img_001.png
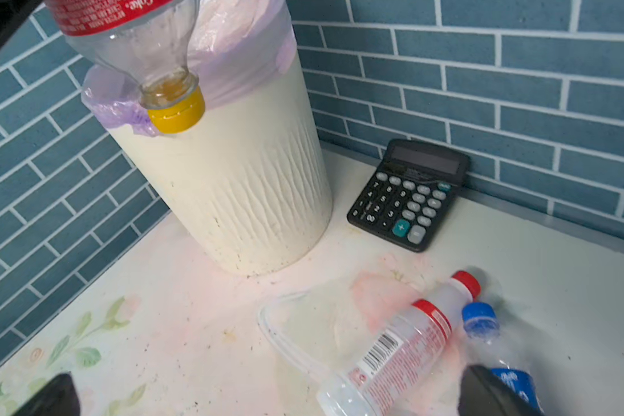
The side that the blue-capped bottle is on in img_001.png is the right.
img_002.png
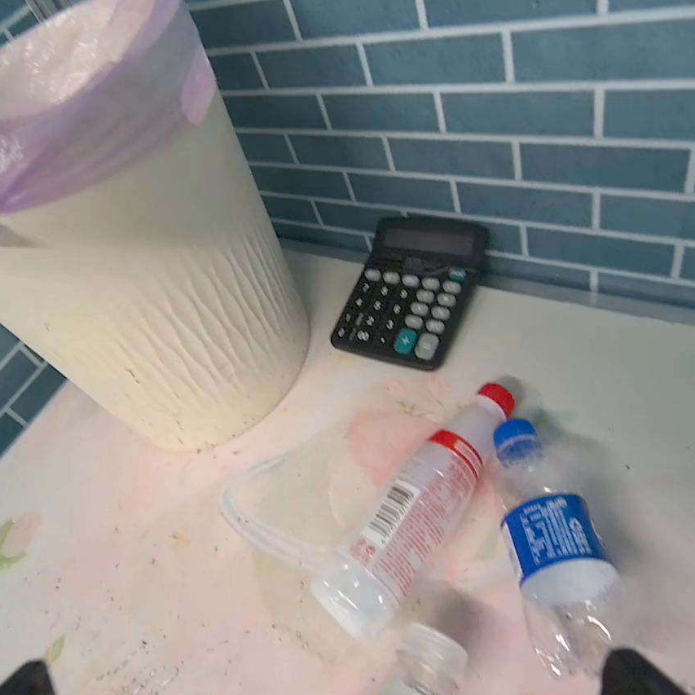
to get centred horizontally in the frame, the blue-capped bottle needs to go left.
